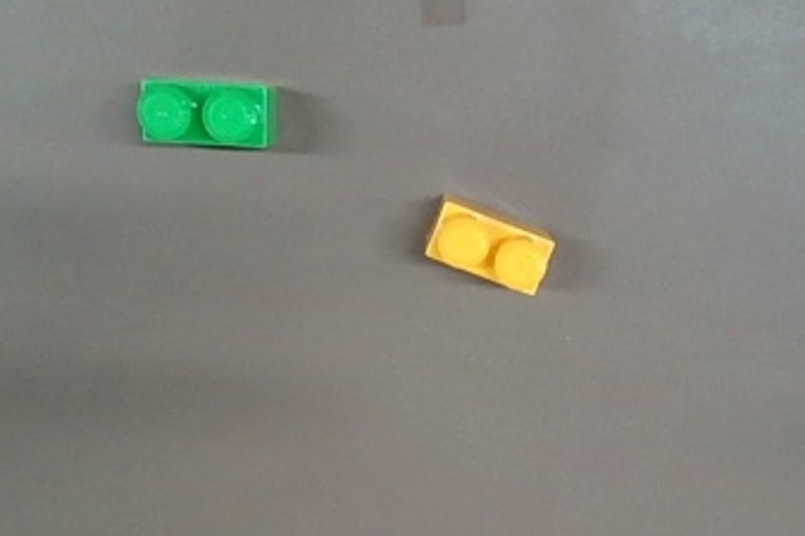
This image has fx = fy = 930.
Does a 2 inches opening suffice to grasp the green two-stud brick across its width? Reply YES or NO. YES.
